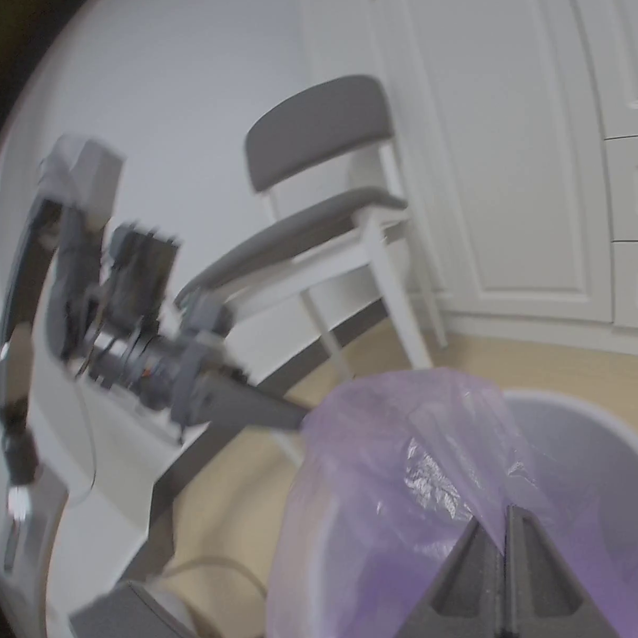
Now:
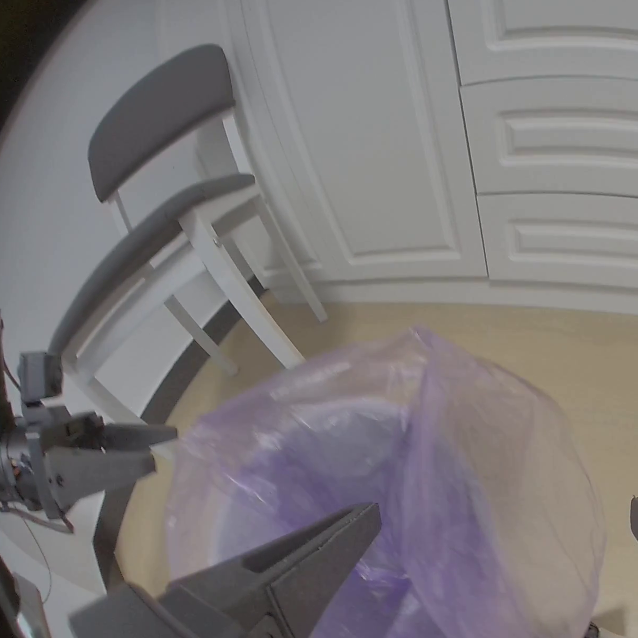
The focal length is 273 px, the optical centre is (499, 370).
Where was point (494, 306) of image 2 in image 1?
[614, 353]
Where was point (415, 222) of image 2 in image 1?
[550, 263]
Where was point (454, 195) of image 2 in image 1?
[591, 241]
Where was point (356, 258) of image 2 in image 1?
[486, 292]
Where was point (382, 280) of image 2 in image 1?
[507, 316]
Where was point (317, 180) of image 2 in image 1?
[462, 216]
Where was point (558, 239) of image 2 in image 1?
out of view
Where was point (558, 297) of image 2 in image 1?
out of view
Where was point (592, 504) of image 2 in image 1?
out of view
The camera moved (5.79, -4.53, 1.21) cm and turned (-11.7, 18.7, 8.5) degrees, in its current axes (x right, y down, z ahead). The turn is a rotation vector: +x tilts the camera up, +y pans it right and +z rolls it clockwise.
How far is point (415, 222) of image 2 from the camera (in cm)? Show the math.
In image 1: (550, 263)
Lens distortion: too large to triangulate
Depth ≈ 48.9 cm
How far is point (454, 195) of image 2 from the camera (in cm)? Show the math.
In image 1: (591, 241)
Lens distortion: too large to triangulate
Depth ≈ 43.5 cm
